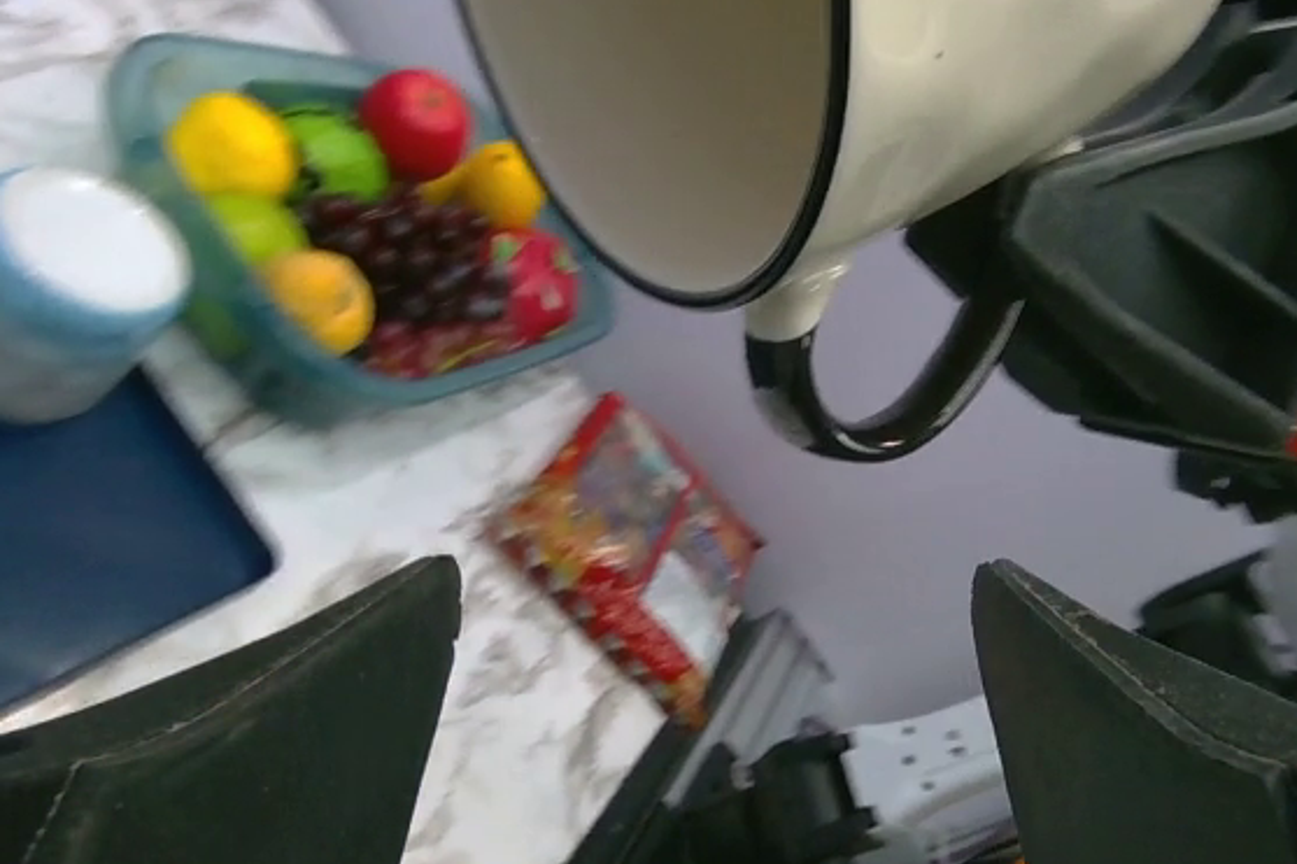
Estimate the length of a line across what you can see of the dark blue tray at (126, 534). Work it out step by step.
Actual size ~ 11.4 cm
Edges: (34, 426), (141, 638)
Size in the image = sqrt((141 - 34)**2 + (638 - 426)**2) = 237 px
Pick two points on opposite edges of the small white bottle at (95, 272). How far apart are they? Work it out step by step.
Actual size ~ 10.5 cm
Edges: (95, 175), (95, 404)
Size in the image = 404 - 175 = 229 px
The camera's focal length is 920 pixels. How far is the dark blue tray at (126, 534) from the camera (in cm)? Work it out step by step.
Distance from the camera = focal length * actual size / size in the image = 920 * 11.4 / 237 = 44.3 cm
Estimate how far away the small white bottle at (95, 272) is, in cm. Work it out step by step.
Distance from the camera = focal length * actual size / size in the image = 920 * 10.5 / 229 = 42.2 cm
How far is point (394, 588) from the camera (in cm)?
12.7
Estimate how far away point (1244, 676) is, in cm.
50.6
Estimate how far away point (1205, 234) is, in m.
0.17
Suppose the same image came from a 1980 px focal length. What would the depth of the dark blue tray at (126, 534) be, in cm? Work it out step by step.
Distance from the camera = focal length * actual size / size in the image = 1980 * 11.4 / 237 = 95.2 cm
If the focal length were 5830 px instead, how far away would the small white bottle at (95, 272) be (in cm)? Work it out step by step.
Distance from the camera = focal length * actual size / size in the image = 5830 * 10.5 / 229 = 267.3 cm
